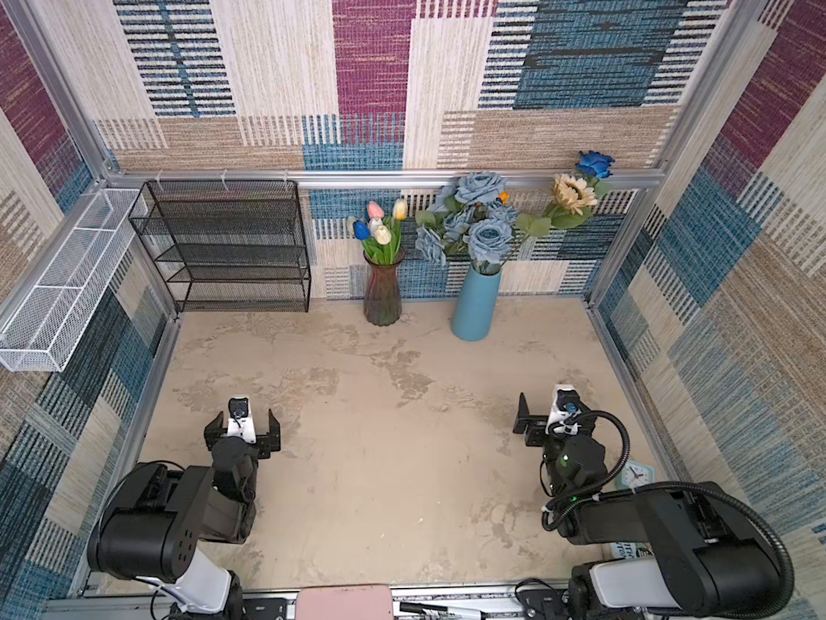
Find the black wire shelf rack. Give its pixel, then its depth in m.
(242, 244), 1.131 m
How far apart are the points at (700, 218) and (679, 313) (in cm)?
19.8
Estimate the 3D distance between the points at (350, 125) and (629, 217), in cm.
71.1
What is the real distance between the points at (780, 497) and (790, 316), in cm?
29.6
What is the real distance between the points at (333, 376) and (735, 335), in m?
0.812
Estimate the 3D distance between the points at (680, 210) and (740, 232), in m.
0.177
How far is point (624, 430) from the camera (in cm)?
65.7
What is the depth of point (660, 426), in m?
1.024
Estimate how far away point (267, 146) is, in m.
0.926
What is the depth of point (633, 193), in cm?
104.5
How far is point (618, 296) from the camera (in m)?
1.187
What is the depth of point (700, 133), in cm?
88.6
